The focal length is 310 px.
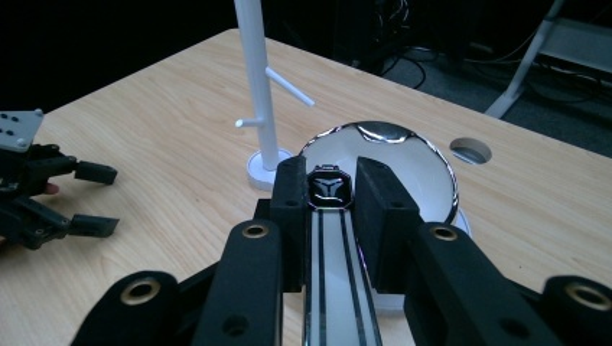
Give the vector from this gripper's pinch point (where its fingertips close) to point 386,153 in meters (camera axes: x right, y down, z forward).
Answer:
(0.062, -0.023, 0.164)

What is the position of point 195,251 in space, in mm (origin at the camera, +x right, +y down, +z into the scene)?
(-110, 79, 314)

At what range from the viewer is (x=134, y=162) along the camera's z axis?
1.342ft

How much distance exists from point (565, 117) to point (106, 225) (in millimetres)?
1839

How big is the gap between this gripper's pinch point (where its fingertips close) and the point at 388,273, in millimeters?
40

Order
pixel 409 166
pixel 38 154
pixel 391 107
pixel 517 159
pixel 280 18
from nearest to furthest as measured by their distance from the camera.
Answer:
pixel 409 166, pixel 38 154, pixel 517 159, pixel 391 107, pixel 280 18

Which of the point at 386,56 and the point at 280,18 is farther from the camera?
the point at 386,56

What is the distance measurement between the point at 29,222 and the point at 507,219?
0.453m

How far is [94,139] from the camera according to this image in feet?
1.464

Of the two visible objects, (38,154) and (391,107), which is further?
(391,107)

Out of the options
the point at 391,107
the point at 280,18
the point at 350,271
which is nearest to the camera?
the point at 350,271

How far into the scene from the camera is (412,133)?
0.243 m

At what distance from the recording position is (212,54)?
606 millimetres

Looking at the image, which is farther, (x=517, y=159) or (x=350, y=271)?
(x=517, y=159)

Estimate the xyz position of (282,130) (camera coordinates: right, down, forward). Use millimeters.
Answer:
(-32, -59, 439)

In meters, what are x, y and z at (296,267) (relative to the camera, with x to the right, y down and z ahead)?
(-0.002, 0.024, 0.079)

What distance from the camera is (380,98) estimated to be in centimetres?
47.9

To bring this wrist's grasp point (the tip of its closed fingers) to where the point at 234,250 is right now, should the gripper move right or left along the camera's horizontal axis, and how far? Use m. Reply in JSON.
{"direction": "left", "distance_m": 0.023}

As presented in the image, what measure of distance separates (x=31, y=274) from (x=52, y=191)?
9.1 cm

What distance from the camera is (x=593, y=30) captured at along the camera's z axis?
1208 millimetres

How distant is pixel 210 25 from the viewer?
0.991 metres

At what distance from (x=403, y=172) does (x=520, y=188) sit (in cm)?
16.9

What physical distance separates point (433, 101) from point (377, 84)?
92 mm

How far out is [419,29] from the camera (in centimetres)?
184.6

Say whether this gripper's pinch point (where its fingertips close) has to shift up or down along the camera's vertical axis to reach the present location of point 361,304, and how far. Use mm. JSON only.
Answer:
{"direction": "down", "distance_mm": 24}

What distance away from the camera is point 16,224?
266mm

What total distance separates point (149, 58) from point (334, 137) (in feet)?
2.811
